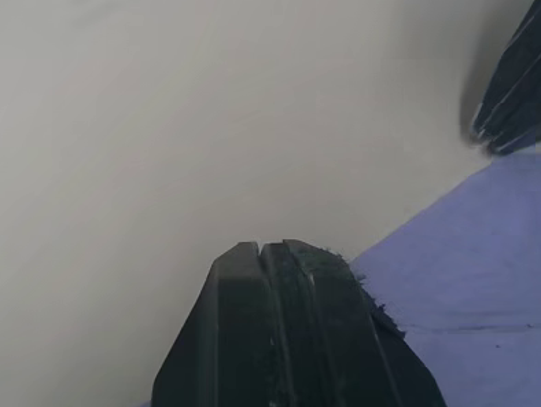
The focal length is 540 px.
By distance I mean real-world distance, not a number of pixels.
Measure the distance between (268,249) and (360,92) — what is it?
2.44 inches

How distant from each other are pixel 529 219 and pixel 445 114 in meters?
0.031

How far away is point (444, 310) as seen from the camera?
98mm

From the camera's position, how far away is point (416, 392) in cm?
6.2

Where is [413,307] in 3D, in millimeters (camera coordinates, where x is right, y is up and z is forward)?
(26, -19, 99)

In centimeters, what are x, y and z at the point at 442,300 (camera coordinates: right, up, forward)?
(3.1, -1.7, 9.9)

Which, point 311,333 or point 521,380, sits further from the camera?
point 521,380

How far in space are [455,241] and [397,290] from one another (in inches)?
0.62

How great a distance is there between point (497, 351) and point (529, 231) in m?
0.026

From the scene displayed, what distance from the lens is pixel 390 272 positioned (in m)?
0.103

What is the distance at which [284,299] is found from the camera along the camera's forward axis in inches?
2.70

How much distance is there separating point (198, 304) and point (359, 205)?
5.0cm

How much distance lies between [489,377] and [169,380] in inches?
2.15

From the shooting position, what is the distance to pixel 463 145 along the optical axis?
0.399 ft

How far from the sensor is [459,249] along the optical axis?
10.5 centimetres

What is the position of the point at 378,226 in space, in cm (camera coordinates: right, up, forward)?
(2.1, -0.5, 11.0)

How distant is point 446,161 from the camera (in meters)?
0.119

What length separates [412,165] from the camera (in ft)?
0.388

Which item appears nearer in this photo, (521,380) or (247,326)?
(247,326)

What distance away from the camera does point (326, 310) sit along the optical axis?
0.067 m
